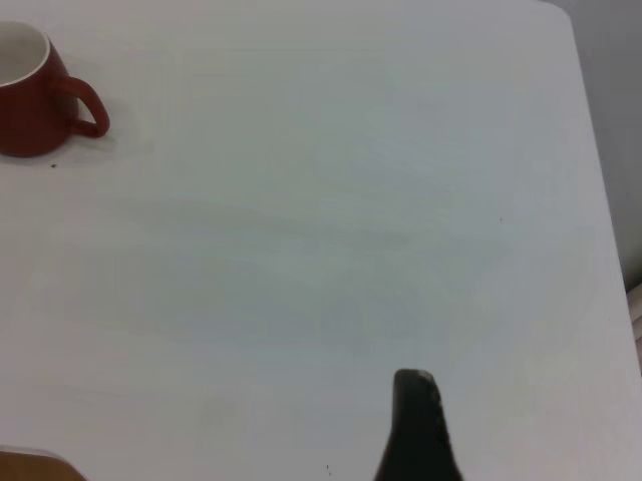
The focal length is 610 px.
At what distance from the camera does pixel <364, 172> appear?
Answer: 58.4cm or so.
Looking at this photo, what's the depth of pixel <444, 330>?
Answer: Its depth is about 51.2cm.
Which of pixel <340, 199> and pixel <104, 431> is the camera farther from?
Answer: Pixel <340, 199> is the more distant one.
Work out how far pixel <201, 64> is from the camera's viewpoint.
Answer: 62.9cm.
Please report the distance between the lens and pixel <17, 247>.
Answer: Roughly 50.9cm from the viewpoint.
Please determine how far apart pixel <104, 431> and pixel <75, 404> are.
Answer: Approximately 3.1cm.
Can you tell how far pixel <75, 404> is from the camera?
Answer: Looks like 45.2cm.
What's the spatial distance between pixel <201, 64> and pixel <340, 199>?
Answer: Close to 21.1cm.
